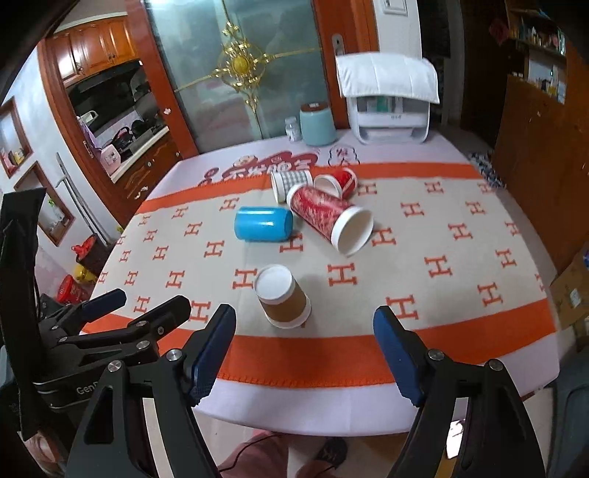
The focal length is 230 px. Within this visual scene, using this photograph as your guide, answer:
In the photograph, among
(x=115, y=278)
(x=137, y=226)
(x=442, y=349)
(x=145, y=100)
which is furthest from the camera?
(x=145, y=100)

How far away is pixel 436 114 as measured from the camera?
249.0cm

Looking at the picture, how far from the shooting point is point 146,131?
1.484 m

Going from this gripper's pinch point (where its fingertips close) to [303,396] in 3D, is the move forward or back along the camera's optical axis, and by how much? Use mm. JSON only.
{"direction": "forward", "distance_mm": 153}

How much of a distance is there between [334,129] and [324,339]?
67.6 cm

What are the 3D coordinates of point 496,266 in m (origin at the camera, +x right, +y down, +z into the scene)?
(0.392, 0.029, 0.336)

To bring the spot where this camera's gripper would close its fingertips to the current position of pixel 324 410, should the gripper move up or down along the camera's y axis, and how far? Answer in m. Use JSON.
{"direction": "down", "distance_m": 0.189}

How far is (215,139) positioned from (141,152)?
44.06 inches

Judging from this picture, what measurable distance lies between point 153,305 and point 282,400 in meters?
0.356

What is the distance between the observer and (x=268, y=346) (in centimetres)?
33.9

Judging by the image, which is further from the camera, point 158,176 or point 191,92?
point 158,176

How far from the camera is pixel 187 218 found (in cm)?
59.8

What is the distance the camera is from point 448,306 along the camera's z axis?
0.320 m

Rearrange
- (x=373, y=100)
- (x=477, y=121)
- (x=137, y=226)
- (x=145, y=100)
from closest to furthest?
(x=373, y=100), (x=137, y=226), (x=145, y=100), (x=477, y=121)

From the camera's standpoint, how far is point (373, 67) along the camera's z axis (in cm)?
47.5

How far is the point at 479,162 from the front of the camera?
5.602 ft

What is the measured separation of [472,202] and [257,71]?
86.5 centimetres

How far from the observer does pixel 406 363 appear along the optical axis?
8.1cm

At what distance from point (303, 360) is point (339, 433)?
0.422 ft

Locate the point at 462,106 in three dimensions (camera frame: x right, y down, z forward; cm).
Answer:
(237.6, -219.4, 222.9)

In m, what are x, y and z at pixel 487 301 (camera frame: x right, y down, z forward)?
(0.332, 0.089, 0.302)

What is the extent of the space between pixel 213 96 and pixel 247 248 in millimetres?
749

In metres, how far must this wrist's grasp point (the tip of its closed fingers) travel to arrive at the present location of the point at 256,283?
0.201

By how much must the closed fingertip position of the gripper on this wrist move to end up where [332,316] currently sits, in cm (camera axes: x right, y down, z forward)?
(4.4, 6.7, 22.6)

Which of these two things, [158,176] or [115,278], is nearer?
[115,278]

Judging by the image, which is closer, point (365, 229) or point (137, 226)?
point (365, 229)

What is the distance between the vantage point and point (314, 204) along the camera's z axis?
418 mm
